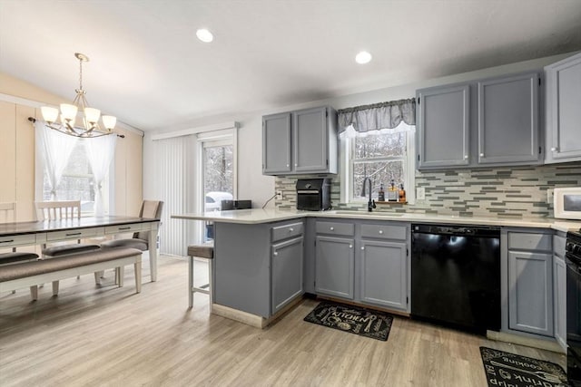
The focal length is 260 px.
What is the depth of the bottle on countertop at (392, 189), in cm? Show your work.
Edges: (393, 179), (392, 201)
Actual size ≈ 24.4 cm
Apparent size = sqrt((393 - 392)^2 + (201 - 179)^2) = 22 px
Depth = focal length * actual size / apparent size = 260 * 24.4 / 22 = 288.4 cm
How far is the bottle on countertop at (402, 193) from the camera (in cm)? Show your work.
Edges: (401, 183), (402, 203)
Actual size ≈ 21.5 cm
Apparent size = sqrt((402 - 401)^2 + (203 - 183)^2) = 20 px
Depth = focal length * actual size / apparent size = 260 * 21.5 / 20 = 279.5 cm
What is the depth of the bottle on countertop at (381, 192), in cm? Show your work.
Edges: (381, 183), (381, 201)
Actual size ≈ 20.4 cm
Apparent size = 201 - 183 = 18 px
Depth = focal length * actual size / apparent size = 260 * 20.4 / 18 = 294.7 cm
